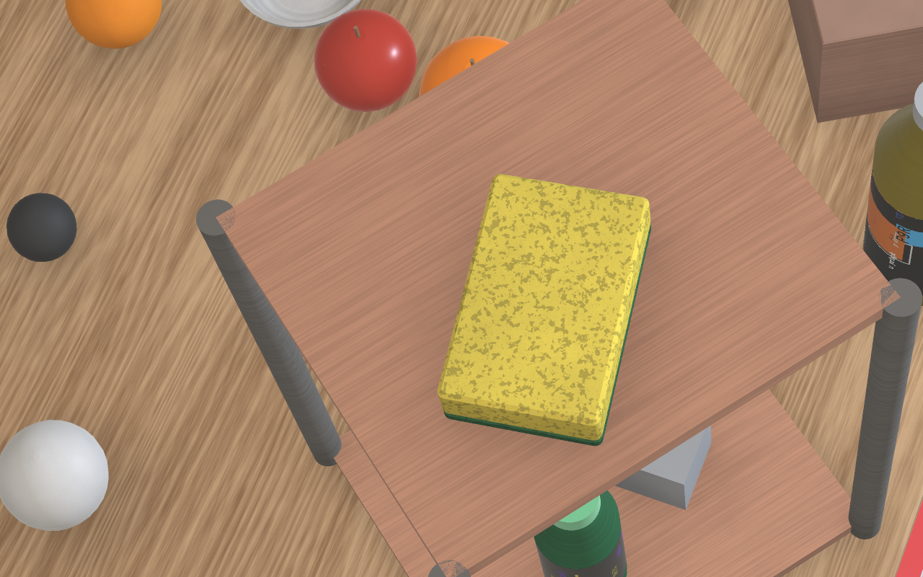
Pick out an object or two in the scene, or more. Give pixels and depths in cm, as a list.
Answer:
- bottle [585,542]: 115.4 cm

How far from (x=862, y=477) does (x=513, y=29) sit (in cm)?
40.6

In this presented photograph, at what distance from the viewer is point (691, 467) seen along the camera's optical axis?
1.229 metres

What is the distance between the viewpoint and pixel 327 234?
1.020m

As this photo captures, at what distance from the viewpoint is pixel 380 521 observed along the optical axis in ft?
4.201

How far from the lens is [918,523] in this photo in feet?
6.651

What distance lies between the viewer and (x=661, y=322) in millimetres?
983

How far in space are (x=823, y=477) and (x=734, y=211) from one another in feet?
1.010

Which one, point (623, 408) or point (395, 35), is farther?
point (395, 35)

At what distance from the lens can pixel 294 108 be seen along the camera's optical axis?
1.413 metres

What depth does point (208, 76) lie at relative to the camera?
4.693ft

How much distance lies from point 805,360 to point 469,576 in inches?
6.89

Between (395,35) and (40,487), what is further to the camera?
(395,35)

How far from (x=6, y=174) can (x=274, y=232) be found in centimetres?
44.6

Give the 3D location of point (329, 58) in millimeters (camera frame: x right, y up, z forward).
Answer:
(-81, 141, 1364)

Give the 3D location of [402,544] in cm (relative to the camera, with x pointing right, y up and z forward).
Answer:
(-3.4, -14.7, 127.3)

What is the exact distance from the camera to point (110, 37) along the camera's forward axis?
4.631 feet
